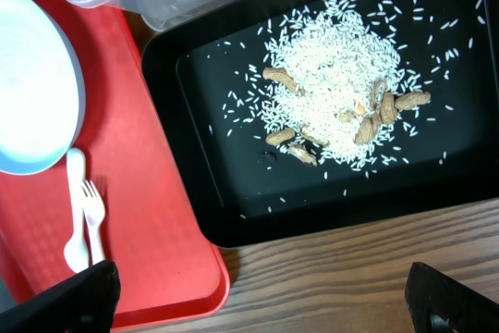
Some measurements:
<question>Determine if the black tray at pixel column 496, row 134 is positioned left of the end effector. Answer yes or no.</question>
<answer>no</answer>
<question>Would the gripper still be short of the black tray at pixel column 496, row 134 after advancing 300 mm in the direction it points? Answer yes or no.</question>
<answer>no</answer>
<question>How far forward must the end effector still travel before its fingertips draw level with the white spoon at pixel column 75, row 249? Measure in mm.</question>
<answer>197</answer>
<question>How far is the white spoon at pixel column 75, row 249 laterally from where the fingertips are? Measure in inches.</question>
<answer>left 8.5</answer>
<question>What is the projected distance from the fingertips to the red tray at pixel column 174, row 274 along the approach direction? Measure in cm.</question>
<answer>17.8</answer>
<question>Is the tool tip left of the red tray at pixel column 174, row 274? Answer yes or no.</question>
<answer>no</answer>
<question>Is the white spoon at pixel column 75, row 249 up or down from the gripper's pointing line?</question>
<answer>down</answer>
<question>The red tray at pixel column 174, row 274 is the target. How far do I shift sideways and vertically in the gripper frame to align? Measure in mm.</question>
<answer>left 98, down 174</answer>
